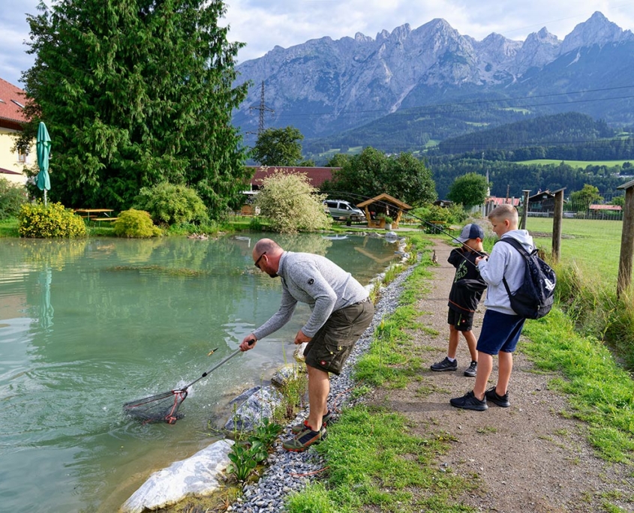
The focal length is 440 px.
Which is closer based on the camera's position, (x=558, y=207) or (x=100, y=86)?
(x=558, y=207)

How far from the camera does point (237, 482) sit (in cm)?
338

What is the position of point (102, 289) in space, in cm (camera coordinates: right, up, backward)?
(-519, -79, -1070)

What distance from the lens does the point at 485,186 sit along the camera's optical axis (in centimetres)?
5581

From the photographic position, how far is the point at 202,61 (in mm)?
27609

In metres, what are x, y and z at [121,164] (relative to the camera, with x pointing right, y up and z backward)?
(-10.99, 5.18, -24.92)

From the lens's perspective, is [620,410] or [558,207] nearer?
[620,410]

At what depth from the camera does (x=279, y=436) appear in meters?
3.93

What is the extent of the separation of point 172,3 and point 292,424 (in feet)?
92.3

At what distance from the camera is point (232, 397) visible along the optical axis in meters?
5.17

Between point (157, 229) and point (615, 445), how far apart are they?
73.6 feet

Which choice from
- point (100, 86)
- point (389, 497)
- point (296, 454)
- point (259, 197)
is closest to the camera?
point (389, 497)

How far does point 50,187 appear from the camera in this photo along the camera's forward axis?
24109mm

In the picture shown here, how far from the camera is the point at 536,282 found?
3574 mm

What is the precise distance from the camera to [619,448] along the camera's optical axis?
10.8ft

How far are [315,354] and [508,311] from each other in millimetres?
1648

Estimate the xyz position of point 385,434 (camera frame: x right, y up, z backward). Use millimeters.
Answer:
(545, -1421, -3527)

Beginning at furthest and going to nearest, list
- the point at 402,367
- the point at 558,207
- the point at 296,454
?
the point at 558,207
the point at 402,367
the point at 296,454

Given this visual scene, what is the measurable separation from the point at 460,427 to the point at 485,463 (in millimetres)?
532

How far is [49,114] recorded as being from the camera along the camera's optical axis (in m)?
23.9

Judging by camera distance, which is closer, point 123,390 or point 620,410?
point 620,410

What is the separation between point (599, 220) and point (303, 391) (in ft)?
61.5

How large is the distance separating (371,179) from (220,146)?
15061 millimetres
